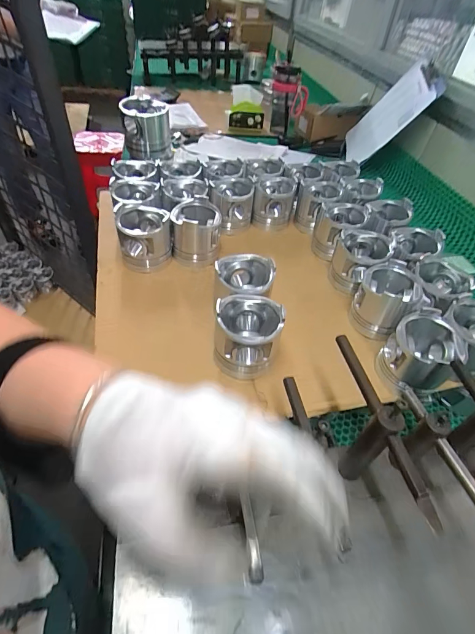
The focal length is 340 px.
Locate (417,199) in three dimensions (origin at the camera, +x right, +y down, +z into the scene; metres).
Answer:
(0.564, -0.368, 1.073)

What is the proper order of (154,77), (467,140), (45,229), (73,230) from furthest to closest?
(154,77)
(45,229)
(73,230)
(467,140)

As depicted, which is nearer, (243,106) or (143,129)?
(143,129)

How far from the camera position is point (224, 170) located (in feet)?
2.432

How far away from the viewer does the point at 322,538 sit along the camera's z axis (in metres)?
0.162

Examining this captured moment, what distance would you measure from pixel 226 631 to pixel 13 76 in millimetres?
1265

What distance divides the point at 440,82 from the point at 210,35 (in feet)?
4.446

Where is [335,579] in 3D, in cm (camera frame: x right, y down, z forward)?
(8.3, 22.1, 29.0)

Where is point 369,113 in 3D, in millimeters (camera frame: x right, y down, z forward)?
(486, -746, 1260)

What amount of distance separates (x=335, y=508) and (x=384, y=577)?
7.31 inches

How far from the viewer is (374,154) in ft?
3.810

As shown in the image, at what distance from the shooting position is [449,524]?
329mm

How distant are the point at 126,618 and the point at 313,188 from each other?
709 millimetres

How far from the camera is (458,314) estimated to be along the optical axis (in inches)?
19.62

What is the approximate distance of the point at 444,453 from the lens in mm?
311

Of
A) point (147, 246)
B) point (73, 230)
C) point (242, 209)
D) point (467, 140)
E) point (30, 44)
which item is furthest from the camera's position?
point (73, 230)

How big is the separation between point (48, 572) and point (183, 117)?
151.5 centimetres

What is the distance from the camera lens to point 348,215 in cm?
66.0

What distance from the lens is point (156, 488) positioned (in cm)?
17.1

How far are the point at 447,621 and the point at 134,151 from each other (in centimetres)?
101.3

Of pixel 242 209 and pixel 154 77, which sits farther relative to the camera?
pixel 154 77

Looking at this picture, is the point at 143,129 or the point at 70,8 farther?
the point at 70,8

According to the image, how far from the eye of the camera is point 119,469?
0.593 feet
